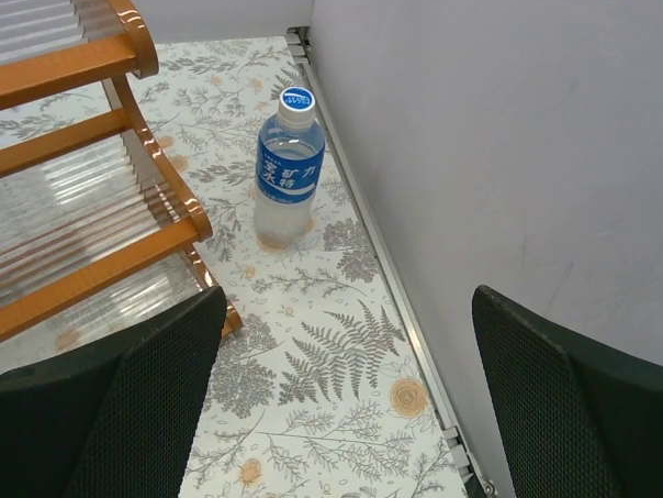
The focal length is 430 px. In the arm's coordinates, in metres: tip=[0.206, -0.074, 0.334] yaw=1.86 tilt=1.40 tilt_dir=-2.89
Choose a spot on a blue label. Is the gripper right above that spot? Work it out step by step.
Blue label: at (287, 179)
Spot straight below the gripper: (285, 418)
Offset right in the image: about -0.023 m
Offset up in the image: about 0.188 m
Image right, in the arm's axes = (cos(yaw), sin(yaw)) = (cos(1.86), sin(1.86)) = (-0.285, 0.958)
Image up, in the arm's axes = (-sin(yaw), cos(yaw)) = (-0.958, -0.285)
Move = offset right * image right + offset up * image up = -0.023 * (-0.285, 0.958) + 0.188 * (-0.958, -0.285) = (-0.174, -0.076) m
New position = tip + move = (0.206, -0.074) + (-0.174, -0.076) = (0.032, -0.150) m
Distance to move = sqrt((-0.174)^2 + (-0.076)^2) = 0.190 m
Lined up (within 0.02 m)? 0.190 >= 0.02, so no
